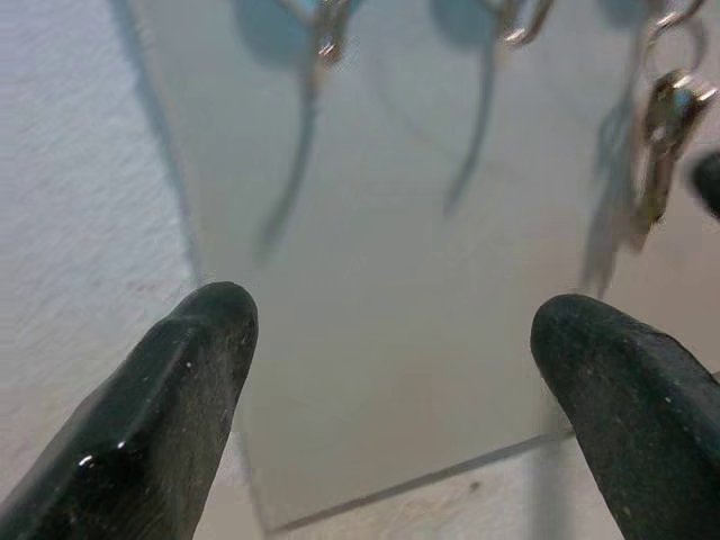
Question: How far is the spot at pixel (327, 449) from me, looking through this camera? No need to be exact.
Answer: 0.20 m.

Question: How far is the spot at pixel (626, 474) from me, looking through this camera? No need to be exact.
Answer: 0.07 m.

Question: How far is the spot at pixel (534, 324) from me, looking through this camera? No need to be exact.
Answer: 0.10 m.

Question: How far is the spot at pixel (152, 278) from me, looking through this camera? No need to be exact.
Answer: 0.16 m.

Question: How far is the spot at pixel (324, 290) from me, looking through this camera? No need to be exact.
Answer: 0.17 m.

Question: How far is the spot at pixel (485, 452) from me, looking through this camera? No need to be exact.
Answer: 0.23 m.

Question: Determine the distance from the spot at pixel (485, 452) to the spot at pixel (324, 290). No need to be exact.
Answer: 0.12 m.

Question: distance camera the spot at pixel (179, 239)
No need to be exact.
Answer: 0.15 m.

